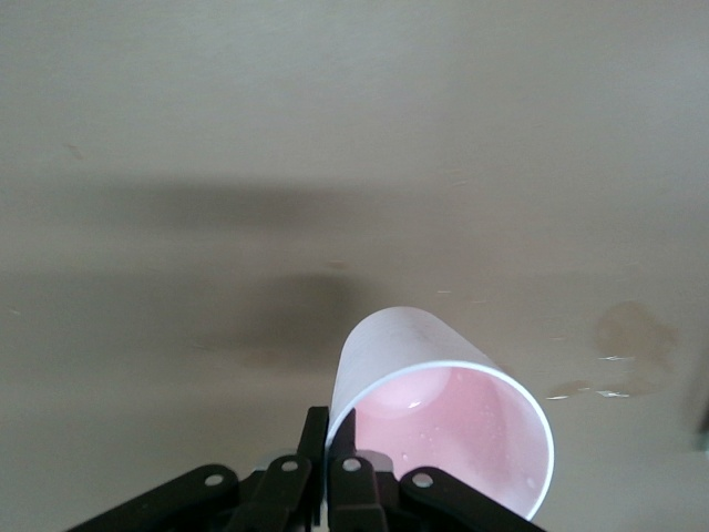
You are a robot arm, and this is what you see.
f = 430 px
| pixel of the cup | x=444, y=422 |
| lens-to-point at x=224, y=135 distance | 27.2 cm |
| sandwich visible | False |
